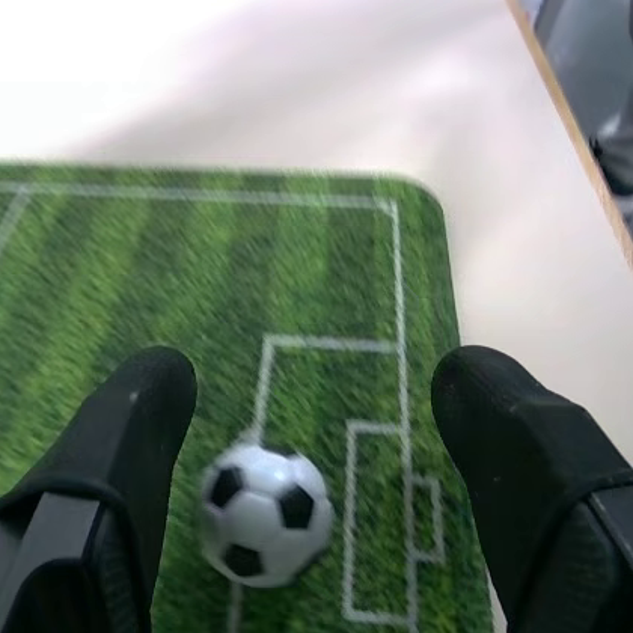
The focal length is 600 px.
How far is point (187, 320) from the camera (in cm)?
14.7
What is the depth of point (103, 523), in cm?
6.3
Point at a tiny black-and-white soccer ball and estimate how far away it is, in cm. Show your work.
Location: (266, 508)
Edge pixels: (266, 449), (266, 587)
Span in pixels = 587 - 449 = 138 px
True span: about 2.3 cm
Distance = focal length * true span / span in pixels = 600 * 2.3 / 138 = 10.0 cm
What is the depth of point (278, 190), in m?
0.175
